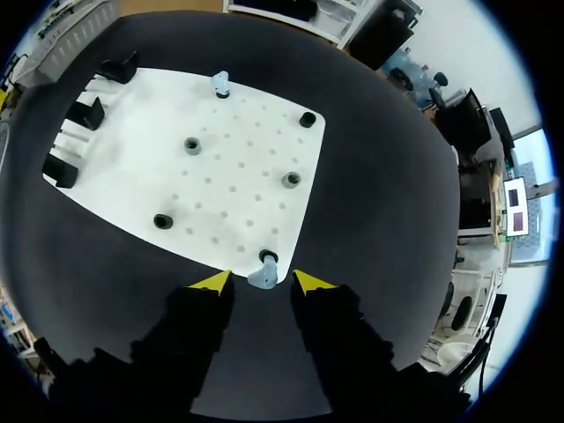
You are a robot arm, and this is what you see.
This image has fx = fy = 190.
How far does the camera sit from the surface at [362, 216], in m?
About 0.17 m.
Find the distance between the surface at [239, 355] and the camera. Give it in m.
0.13 m, roughly.
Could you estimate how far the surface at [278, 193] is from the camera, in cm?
Roughly 15 cm.
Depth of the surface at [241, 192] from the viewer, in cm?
14 cm from the camera.
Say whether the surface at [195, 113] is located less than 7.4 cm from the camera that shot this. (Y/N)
N
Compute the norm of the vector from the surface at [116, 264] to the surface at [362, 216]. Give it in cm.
They're about 23 cm apart.
